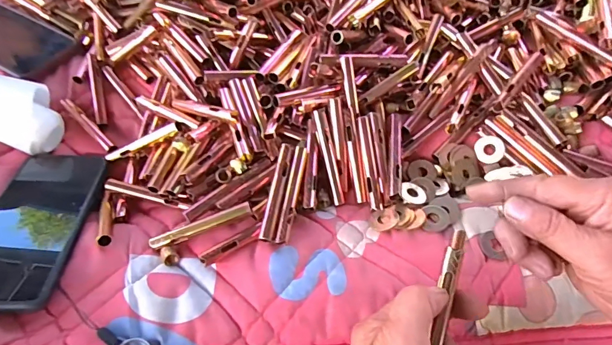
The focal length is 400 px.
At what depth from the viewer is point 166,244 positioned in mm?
317

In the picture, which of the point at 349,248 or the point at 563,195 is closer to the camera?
the point at 563,195

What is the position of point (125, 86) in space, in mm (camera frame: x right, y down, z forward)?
(-195, -92, 432)

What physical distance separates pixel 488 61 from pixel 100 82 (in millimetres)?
398

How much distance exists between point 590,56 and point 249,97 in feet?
1.071

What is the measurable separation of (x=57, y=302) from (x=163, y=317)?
0.078 metres

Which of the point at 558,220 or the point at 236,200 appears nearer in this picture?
the point at 558,220

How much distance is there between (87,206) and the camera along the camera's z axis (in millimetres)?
346

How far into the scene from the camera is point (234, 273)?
0.306 m

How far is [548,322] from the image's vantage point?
0.291 metres

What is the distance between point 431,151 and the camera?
0.373 meters

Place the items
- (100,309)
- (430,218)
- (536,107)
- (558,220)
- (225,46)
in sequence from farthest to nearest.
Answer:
(225,46), (536,107), (430,218), (100,309), (558,220)

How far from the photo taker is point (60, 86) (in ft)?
1.409

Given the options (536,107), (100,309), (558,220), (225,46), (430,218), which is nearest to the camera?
(558,220)

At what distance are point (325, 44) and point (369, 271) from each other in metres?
0.229

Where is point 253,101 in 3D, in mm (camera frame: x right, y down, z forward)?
(-49, -65, 367)

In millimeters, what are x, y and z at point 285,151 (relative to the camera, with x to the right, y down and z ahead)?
(-17, -17, 334)

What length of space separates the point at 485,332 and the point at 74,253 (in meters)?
0.316

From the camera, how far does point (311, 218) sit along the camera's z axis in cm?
33.7

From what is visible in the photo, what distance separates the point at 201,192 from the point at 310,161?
0.095m

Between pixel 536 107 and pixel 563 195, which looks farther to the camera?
pixel 536 107

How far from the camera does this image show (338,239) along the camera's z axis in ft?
1.064

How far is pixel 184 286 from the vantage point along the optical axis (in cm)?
29.9
